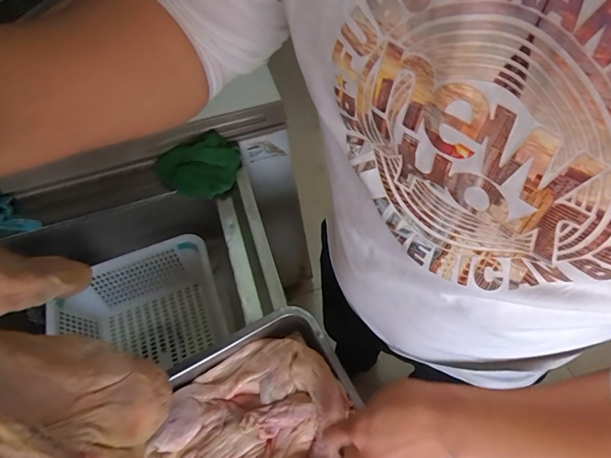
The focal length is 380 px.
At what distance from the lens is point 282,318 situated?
53.2 centimetres

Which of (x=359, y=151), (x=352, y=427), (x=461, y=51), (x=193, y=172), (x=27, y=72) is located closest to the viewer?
(x=461, y=51)

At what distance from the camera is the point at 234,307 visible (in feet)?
2.855

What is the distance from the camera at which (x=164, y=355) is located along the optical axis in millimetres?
766

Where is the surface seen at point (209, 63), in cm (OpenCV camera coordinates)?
(-7.2, -12.6, 30.1)

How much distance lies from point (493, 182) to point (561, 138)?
4.1 cm

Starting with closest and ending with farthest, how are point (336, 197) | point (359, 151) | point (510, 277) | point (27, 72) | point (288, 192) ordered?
1. point (27, 72)
2. point (510, 277)
3. point (359, 151)
4. point (336, 197)
5. point (288, 192)

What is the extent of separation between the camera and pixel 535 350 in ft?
0.918

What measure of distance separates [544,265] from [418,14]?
0.153 m

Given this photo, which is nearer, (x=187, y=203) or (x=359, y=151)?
(x=359, y=151)

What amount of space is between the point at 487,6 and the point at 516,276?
157 mm

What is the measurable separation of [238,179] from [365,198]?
49.9 cm

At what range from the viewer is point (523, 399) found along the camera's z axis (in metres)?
0.289

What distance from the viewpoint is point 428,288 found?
0.277 metres

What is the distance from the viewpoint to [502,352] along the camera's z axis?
0.962 ft

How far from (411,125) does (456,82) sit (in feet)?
0.124

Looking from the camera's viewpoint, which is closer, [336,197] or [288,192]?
[336,197]

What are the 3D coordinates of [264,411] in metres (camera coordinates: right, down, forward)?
(-0.048, 0.221, 0.469)

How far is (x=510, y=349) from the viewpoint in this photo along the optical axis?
0.940 feet

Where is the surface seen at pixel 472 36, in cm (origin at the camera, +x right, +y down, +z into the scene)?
(7.2, -8.2, 15.9)

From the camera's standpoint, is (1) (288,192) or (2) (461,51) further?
(1) (288,192)

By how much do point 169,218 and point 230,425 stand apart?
0.467 meters

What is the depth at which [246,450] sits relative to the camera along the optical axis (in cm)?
45.7
